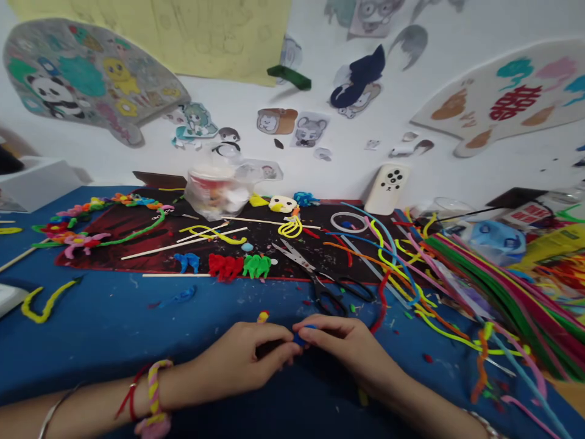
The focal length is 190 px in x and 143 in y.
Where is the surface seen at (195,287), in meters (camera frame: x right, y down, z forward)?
(-0.153, 0.143, 0.279)

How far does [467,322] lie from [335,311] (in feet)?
0.748

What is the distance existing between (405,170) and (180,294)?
0.614m

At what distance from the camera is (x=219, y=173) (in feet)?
1.113

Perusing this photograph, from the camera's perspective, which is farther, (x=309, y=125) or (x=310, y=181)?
(x=310, y=181)

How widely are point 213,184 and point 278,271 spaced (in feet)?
0.803

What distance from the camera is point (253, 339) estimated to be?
186mm

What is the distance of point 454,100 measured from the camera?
1.414 feet

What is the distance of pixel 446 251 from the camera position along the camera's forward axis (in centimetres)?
45.2

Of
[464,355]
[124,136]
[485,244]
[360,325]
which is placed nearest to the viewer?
[360,325]

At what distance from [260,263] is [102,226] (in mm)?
322

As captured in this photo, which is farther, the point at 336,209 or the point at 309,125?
the point at 336,209

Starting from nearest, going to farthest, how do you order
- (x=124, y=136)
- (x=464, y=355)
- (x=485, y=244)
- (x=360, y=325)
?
(x=360, y=325)
(x=464, y=355)
(x=124, y=136)
(x=485, y=244)

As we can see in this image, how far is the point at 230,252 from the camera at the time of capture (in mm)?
345

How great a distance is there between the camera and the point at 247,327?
0.647ft

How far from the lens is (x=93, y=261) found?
264 mm

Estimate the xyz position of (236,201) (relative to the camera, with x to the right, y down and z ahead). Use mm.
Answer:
(-120, -50, 395)

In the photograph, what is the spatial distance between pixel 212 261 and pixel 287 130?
394 mm

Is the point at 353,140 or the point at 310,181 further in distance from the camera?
the point at 310,181

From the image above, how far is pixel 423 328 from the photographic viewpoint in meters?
0.323

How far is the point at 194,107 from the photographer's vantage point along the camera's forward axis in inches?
14.49

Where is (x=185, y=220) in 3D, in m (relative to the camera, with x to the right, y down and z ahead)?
(-0.231, 0.004, 0.382)

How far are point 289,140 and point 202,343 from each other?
0.513m
